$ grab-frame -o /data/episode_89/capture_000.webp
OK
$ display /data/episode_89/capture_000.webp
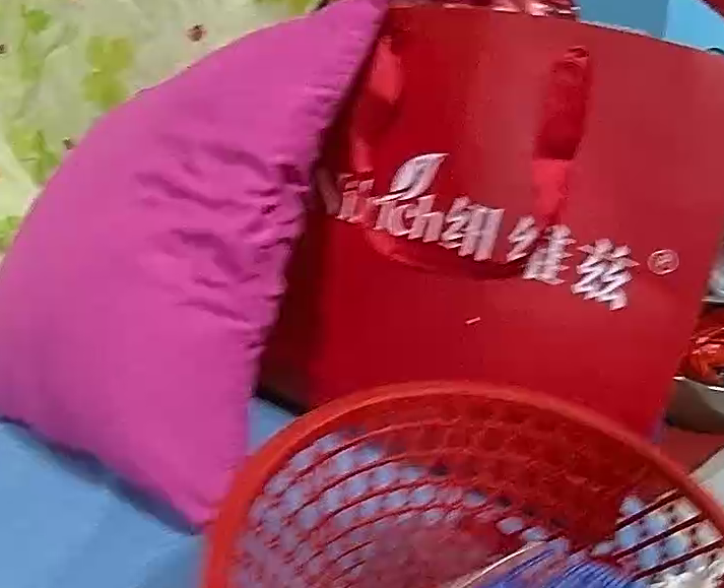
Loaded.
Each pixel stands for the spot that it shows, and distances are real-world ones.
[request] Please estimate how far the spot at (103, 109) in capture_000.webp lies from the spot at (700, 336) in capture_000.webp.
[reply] Somewhere around 115.4 cm.
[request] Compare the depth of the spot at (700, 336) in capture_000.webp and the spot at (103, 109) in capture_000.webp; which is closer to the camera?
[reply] The closer one is the spot at (103, 109) in capture_000.webp.
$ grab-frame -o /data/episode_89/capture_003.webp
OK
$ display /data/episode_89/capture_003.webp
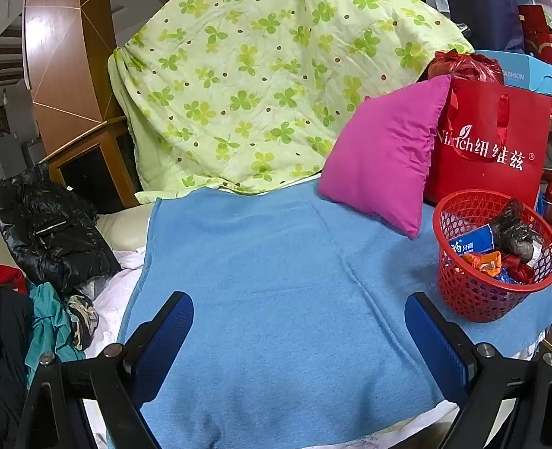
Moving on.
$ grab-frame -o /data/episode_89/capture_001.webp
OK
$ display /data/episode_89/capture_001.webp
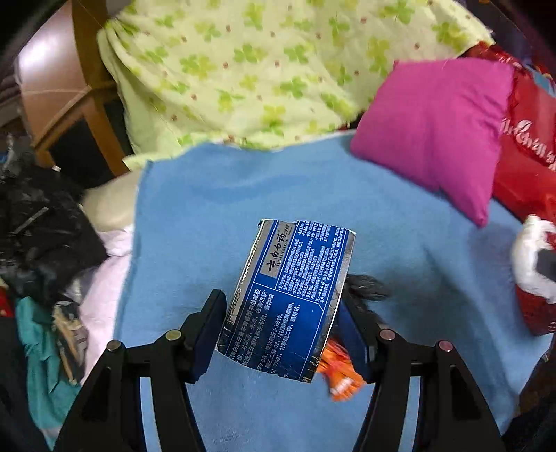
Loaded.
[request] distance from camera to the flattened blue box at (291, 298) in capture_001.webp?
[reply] Approximately 10.1 cm.
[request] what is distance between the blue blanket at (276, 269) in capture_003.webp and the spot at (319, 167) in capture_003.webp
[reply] Estimated: 62.4 cm.
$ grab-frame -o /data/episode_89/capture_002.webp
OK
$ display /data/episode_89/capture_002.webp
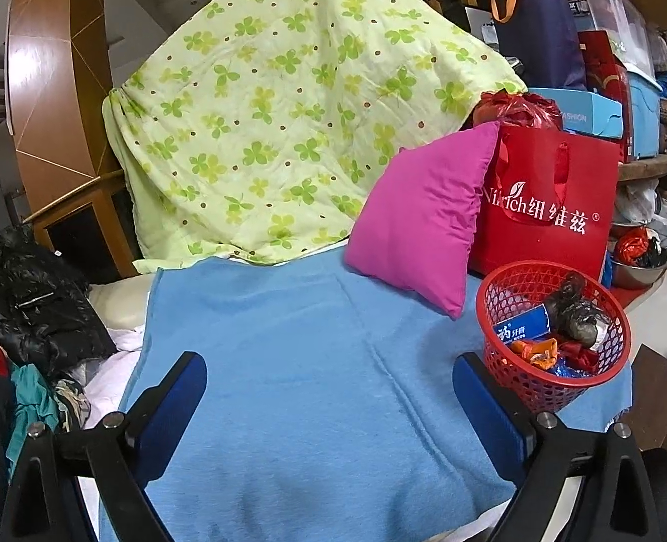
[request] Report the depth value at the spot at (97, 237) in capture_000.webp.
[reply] The spot at (97, 237) in capture_000.webp sits about 41.5 cm away.
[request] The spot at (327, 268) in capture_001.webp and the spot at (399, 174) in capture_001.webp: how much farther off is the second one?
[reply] The spot at (399, 174) in capture_001.webp sits 28.9 cm further back.
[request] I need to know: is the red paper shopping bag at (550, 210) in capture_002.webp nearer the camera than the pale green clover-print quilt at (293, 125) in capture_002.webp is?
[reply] Yes.
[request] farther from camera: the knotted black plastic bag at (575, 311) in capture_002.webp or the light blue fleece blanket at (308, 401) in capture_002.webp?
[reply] I'd go with the light blue fleece blanket.
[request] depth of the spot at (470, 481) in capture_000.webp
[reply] I'd estimate 31.9 cm.
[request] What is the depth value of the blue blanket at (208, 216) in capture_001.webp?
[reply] I'd estimate 41.8 cm.
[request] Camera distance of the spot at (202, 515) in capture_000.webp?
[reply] 37.6 cm, roughly.
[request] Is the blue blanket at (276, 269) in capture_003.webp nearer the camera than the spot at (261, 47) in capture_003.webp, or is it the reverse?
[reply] The blue blanket at (276, 269) in capture_003.webp, it seems.
